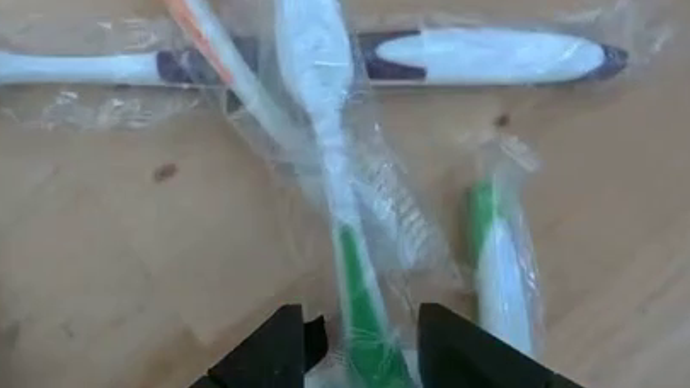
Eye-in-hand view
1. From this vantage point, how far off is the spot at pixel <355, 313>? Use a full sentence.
The camera sees the spot at pixel <355, 313> at a depth of 11.2cm.
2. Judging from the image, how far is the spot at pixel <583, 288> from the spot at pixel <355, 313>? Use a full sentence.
Measured point to point, the spot at pixel <583, 288> and the spot at pixel <355, 313> are 6.4cm apart.
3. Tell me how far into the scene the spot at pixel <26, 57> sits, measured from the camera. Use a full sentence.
The distance from the camera to the spot at pixel <26, 57> comes out to 11.6cm.
